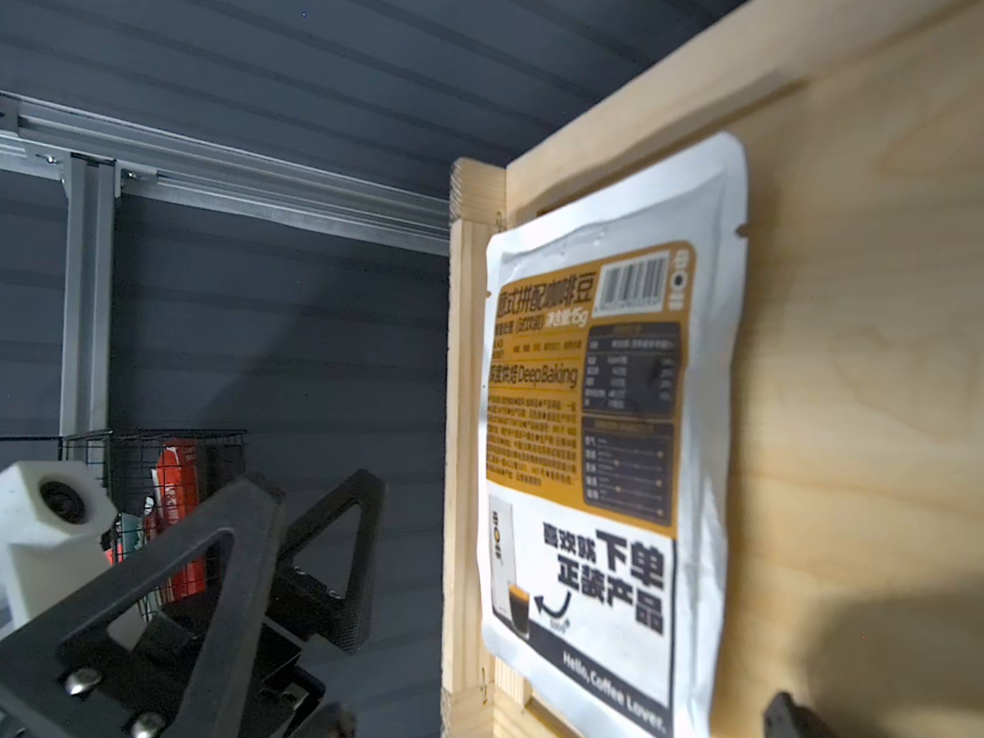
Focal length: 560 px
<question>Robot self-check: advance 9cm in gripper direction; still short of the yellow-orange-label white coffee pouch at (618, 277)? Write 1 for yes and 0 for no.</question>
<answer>0</answer>
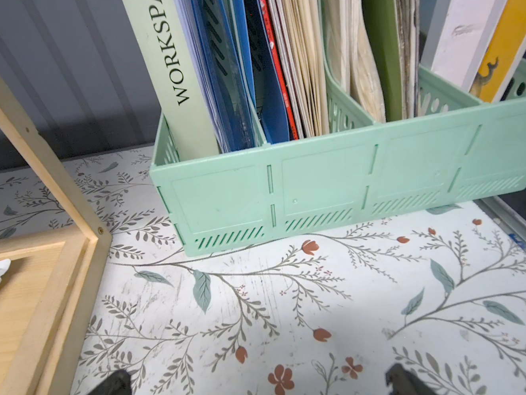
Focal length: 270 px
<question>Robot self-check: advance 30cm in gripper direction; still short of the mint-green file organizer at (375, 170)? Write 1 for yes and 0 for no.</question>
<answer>0</answer>
